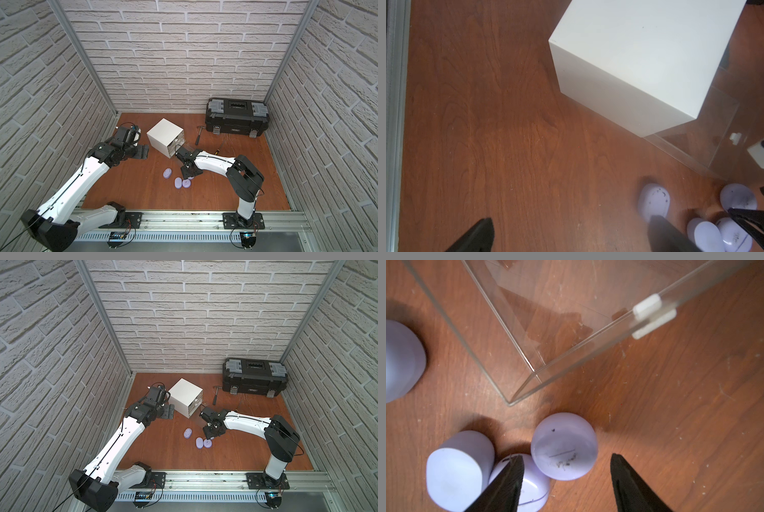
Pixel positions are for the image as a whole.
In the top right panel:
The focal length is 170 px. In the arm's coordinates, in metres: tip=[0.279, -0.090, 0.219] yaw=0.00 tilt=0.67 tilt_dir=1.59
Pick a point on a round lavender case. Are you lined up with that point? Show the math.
Round lavender case: at (738, 197)
Spot straight below the gripper: (575, 179)
Offset right in the image ≈ 0.259 m
Offset up in the image ≈ -0.025 m
Image right, in the arm's axes = (cos(yaw), sin(yaw)) = (cos(0.00), sin(0.00)) = (1.000, 0.000)
Image up, in the arm's axes = (-sin(yaw), cos(yaw)) = (0.000, 1.000)
Move = offset right × image right + offset up × image up = 0.259 × (1.000, 0.000) + (-0.025) × (0.000, 1.000) = (0.259, -0.025) m
New position = tip + move = (0.279, -0.090) + (0.259, -0.025) = (0.538, -0.115) m
Length of the move = √(0.259² + (-0.025)²) = 0.260 m
Lined up (within 0.02 m)? 0.260 ≥ 0.02, so no
